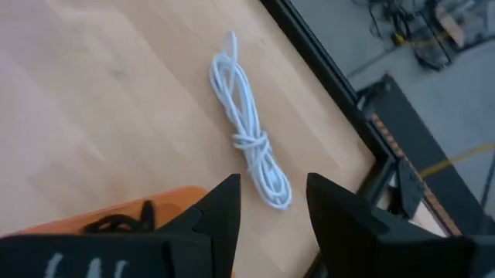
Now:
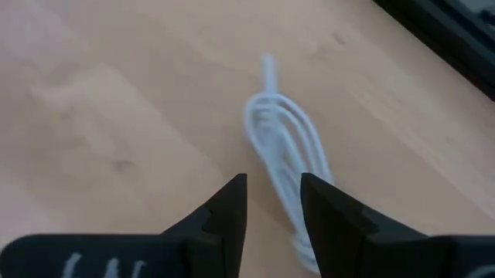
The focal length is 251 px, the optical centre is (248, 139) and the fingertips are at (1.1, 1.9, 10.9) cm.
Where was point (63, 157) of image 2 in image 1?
[68, 57]
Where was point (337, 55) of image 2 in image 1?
[261, 49]
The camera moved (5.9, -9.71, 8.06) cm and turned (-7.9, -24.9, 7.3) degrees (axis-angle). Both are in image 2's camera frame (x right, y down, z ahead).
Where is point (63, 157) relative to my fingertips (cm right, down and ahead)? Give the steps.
Match in image 1: (68, 57)
Lens distortion: small
With the camera's turn undone = (68, 57) rotated by (7.9, 24.9, -7.3) degrees = (187, 50)
Disparity in x = 187 - 63 = 124 px
Pixels from centre = 187 - 248 = -61 px
Depth = (focal length × move right - pixels from centre × move ahead) / disparity = (251 × 5.9 - (-61) × 8.06) / 124 = (1480.9 - (-491.66)) / 124 = 1972.56 / 124 = 15.9 cm
Right of the camera ≈ -11.9 cm
Down from the camera ≈ 1.2 cm
From the fingertips = (right, down, depth) - fingertips = (-11.9, 1.2, 15.9) - (1.1, 1.9, 10.9) = (-13.0, -0.7, 5.0) cm
Between the fingers? no
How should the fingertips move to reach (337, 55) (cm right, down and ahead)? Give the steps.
Match in image 1: (261, 49)
Lens distortion: small
With the camera's turn undone = (261, 49) rotated by (7.9, 24.9, -7.3) degrees = (368, -16)
Disparity in y = -16 - 55 = -71 px
Pixels from centre = -16 - 139 = -155 px
Depth = (focal length × move down - pixels from centre × move ahead) / disparity = (251 × (-9.71) - (-155) × 8.06) / (-71) = (-2437.21 - (-1249.3)) / (-71) = -1187.91 / (-71) = 16.7 cm
Right of the camera = (x - centre x) × depth / focal length = (337 - 248) × 16.7 / 251 = 5.9 cm
Down from the camera = (y - centre y) × depth / focal length = (55 - 139) × 16.7 / 251 = -5.6 cm
From the fingertips = (right, down, depth) - fingertips = (5.9, -5.6, 16.7) - (1.1, 1.9, 10.9) = (4.8, -7.5, 5.8) cm
Between the fingers? no
